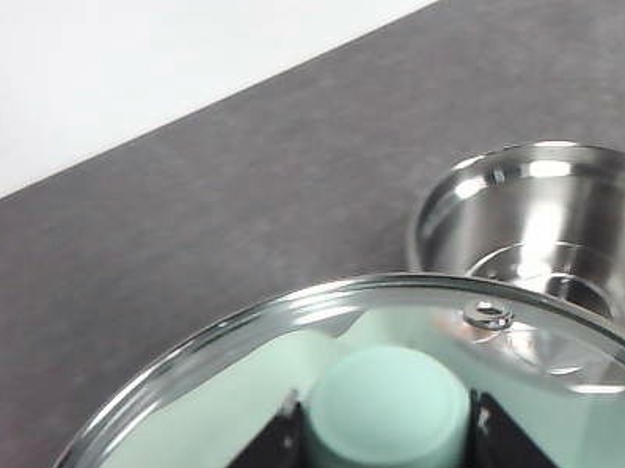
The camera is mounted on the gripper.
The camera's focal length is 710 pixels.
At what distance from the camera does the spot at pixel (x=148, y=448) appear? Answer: Depth: 175 millimeters.
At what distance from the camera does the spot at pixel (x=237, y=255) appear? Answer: Depth: 534 millimeters.
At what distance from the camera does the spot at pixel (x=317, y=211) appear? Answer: Depth: 559 millimeters.
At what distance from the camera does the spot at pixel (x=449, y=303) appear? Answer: Depth: 196 millimeters.
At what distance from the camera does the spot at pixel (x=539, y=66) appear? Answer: Depth: 675 millimeters.
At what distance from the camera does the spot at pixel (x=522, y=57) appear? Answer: Depth: 688 millimeters.
